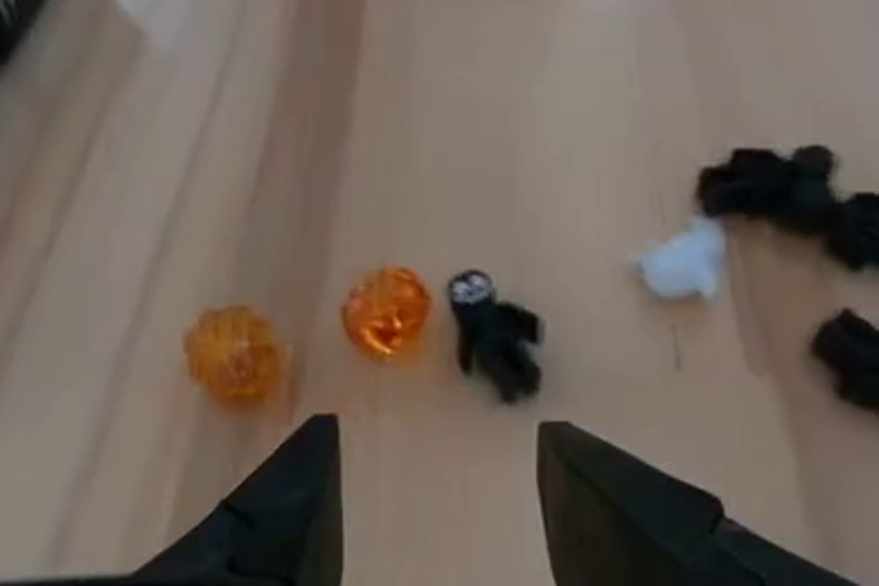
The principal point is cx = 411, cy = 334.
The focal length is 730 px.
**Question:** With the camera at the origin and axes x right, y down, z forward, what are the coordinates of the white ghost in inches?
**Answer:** (2.5, -0.7, 6.8)

